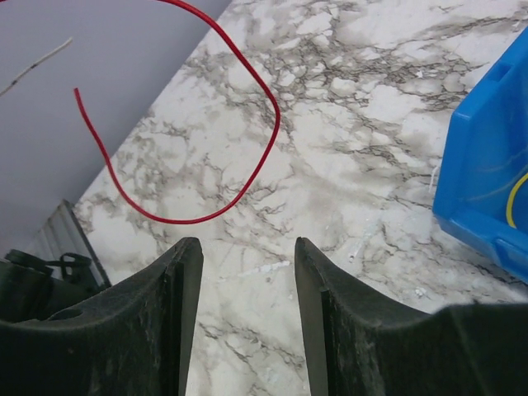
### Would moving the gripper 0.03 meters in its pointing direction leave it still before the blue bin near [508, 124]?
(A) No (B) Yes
(B)

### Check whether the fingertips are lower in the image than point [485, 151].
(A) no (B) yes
(B)

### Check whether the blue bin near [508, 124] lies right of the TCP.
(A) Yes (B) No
(A)

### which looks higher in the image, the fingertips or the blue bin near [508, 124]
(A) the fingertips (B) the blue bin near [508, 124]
(B)

